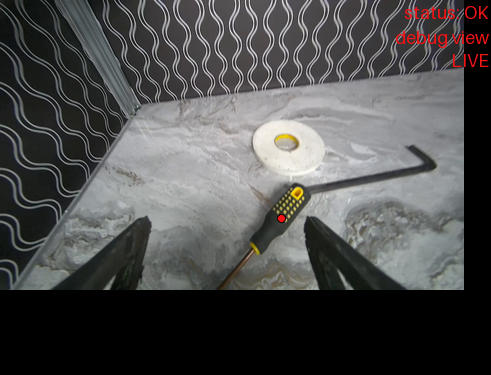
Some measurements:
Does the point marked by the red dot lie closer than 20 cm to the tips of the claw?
Yes
